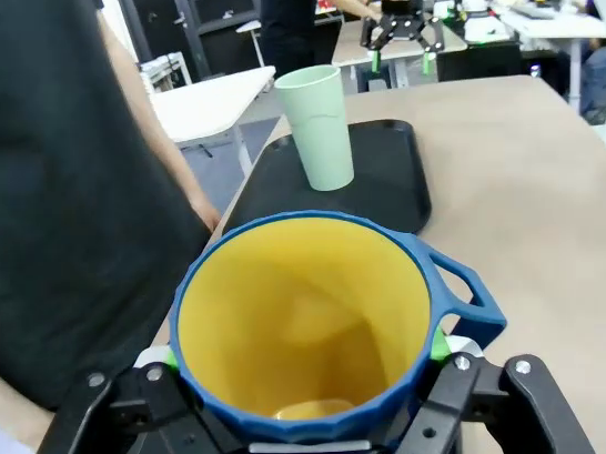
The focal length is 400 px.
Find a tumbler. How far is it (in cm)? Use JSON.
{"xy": [317, 124], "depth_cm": 50.9}
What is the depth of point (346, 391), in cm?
16.5
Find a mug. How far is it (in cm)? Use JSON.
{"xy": [310, 325], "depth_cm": 15.7}
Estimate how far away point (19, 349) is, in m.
0.274
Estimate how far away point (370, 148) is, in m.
0.645
